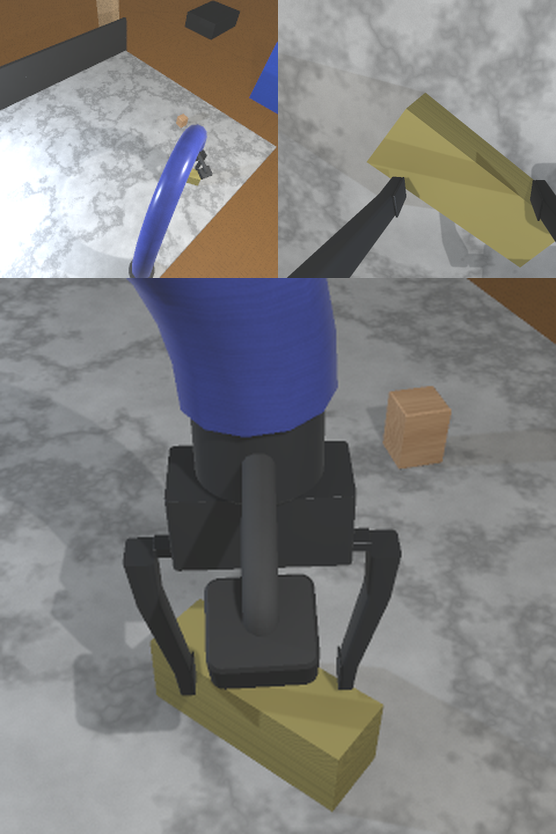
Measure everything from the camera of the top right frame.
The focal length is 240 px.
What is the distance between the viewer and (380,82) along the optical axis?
19.7 cm

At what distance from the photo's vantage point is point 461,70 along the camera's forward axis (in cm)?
17.7

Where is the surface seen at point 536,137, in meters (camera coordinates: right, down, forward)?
(0.099, -0.001, 0.179)

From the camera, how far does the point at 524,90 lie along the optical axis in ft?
0.554

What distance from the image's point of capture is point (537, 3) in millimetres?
147

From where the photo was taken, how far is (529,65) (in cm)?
16.2

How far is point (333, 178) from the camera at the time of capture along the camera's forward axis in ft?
0.798

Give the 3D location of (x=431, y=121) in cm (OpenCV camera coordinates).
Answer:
(1.0, -1.1, 15.1)

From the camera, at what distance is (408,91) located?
193mm

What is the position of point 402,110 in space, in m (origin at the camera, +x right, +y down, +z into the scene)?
(-0.010, -0.023, 0.201)

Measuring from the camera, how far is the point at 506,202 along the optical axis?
0.148 meters

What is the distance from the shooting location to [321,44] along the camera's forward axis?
0.649ft
